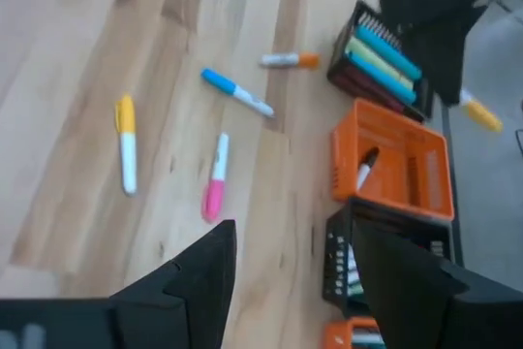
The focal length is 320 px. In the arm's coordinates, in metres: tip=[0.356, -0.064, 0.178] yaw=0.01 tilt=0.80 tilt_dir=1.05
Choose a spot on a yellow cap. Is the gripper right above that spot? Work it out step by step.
Yellow cap: pixel (124, 108)
Going straight down, the gripper lands at: (173, 256)
Error right in the picture: about -0.056 m
Error up in the picture: about 0.125 m
Picture right, in the arm's axes = (cos(yaw), sin(yaw)) = (cos(0.01), sin(0.01)) = (1.000, 0.010)
Picture up, in the arm's axes = (-sin(yaw), cos(yaw)) = (-0.010, 1.000)
Move = error right * picture right + error up * picture up = -0.056 * (1.000, 0.010) + 0.125 * (-0.010, 1.000) = (-0.057, 0.124) m
Target = tip + move = (0.356, -0.064) + (-0.057, 0.124) = (0.299, 0.060) m
Length of the move = sqrt((-0.057)^2 + 0.124^2) = 0.136 m
Lined up (within 0.02 m)? 0.136 >= 0.02, so no
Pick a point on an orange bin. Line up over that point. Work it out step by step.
Orange bin: pixel (409, 179)
Going straight down, the gripper lands at: (173, 256)
Error right in the picture: about 0.303 m
Error up in the picture: about 0.109 m
Picture right, in the arm's axes = (cos(yaw), sin(yaw)) = (cos(0.01), sin(0.01)) = (1.000, 0.010)
Picture up, in the arm's axes = (-sin(yaw), cos(yaw)) = (-0.010, 1.000)
Move = error right * picture right + error up * picture up = 0.303 * (1.000, 0.010) + 0.109 * (-0.010, 1.000) = (0.302, 0.112) m
Target = tip + move = (0.356, -0.064) + (0.302, 0.112) = (0.658, 0.048) m
Length of the move = sqrt(0.302^2 + 0.112^2) = 0.322 m
Lined up before the move (within 0.02 m)? 0.322 >= 0.02, so no
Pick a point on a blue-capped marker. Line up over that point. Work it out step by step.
Blue-capped marker: pixel (226, 85)
Going straight down, the gripper lands at: (173, 256)
Error right in the picture: about 0.036 m
Error up in the picture: about 0.173 m
Picture right, in the arm's axes = (cos(yaw), sin(yaw)) = (cos(0.01), sin(0.01)) = (1.000, 0.010)
Picture up, in the arm's axes = (-sin(yaw), cos(yaw)) = (-0.010, 1.000)
Move = error right * picture right + error up * picture up = 0.036 * (1.000, 0.010) + 0.173 * (-0.010, 1.000) = (0.034, 0.173) m
Target = tip + move = (0.356, -0.064) + (0.034, 0.173) = (0.390, 0.109) m
Length of the move = sqrt(0.034^2 + 0.173^2) = 0.176 m
Lined up before the move (within 0.02 m)? 0.176 >= 0.02, so no
